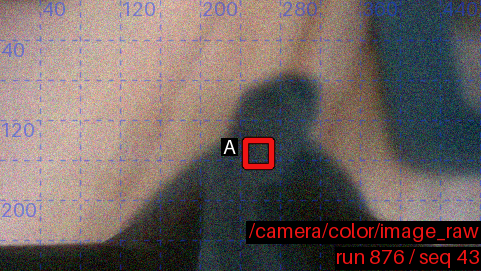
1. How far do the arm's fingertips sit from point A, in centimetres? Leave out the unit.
4
